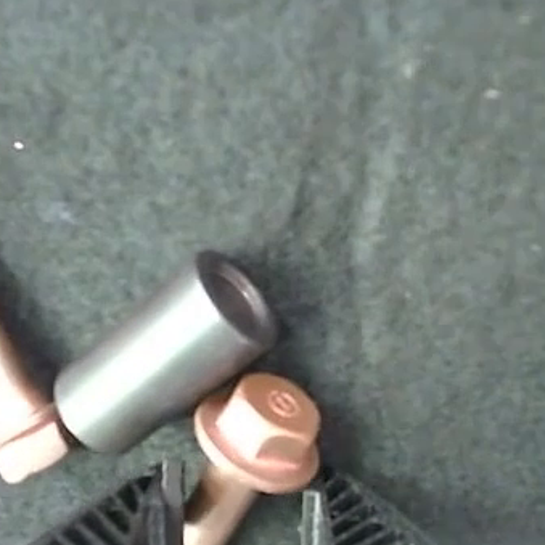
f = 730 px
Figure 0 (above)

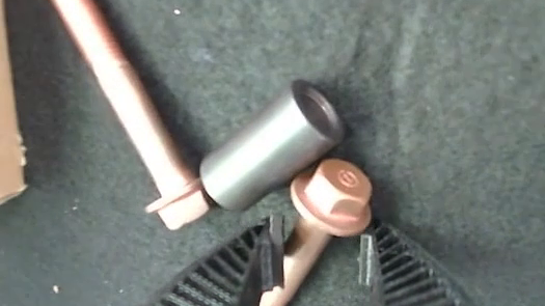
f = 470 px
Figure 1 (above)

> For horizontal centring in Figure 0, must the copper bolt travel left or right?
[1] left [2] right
2
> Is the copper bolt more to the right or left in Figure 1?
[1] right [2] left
2
